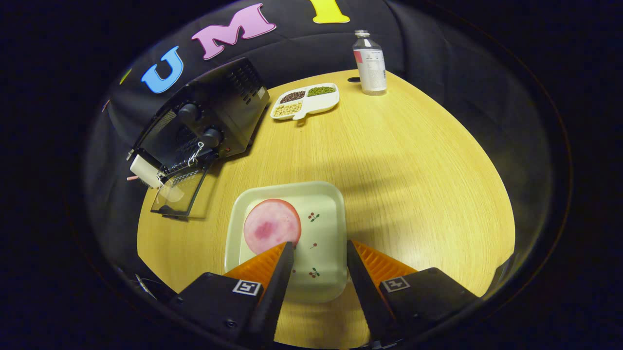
Query: What depth does the camera see the pale square plate at pixel (326, 204) at?
Result: Approx. 18.1 cm.
Query: between the black toaster oven at pixel (214, 114) and the white divided dish at pixel (331, 102) which is further from camera
Result: The white divided dish.
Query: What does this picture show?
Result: A fisheye view from a gripper shows a wooden table with a pale green tray holding a round pink item, a black toaster oven, a divided dish and a bottle, with colourful letters on a dark backdrop.
Query: Find the depth of the point at (301, 139).
Result: Approx. 26.1 cm.
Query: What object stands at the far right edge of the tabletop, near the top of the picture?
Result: A bottle with a label
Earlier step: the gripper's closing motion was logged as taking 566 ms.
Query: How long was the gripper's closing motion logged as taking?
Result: It was logged as taking 566 ms.
